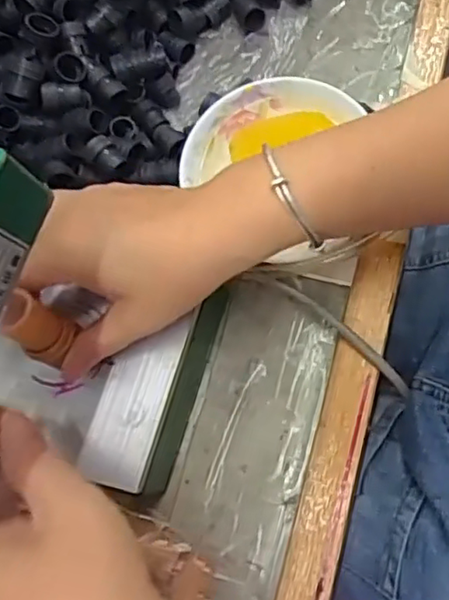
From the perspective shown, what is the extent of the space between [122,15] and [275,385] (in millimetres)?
277

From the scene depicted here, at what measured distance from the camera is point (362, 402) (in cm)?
35.2

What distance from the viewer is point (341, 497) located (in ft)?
1.13

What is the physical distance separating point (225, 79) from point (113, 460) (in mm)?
275

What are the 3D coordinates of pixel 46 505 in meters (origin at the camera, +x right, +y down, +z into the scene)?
(-0.069, 0.081, 0.282)

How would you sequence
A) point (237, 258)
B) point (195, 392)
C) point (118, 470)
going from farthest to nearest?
point (195, 392) → point (118, 470) → point (237, 258)

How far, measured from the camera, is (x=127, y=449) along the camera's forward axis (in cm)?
34.9

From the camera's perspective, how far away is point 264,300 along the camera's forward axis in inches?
15.71

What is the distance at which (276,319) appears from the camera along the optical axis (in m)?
0.40

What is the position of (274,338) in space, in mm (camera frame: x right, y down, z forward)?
(35, 23, 395)

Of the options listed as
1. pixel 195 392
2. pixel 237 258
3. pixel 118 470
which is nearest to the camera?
pixel 237 258

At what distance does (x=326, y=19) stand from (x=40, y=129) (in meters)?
0.23

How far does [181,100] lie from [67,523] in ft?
0.97

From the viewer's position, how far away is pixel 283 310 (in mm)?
395

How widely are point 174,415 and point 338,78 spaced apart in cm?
26.4

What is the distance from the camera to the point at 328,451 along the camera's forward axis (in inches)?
13.85

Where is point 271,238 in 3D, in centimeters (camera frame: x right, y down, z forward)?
(2.4, -3.1, 29.3)

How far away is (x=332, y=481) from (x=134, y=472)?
106 millimetres

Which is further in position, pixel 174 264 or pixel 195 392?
pixel 195 392

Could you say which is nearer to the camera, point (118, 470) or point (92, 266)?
point (92, 266)

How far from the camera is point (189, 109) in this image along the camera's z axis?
44.7 centimetres

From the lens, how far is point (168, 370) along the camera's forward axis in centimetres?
35.1
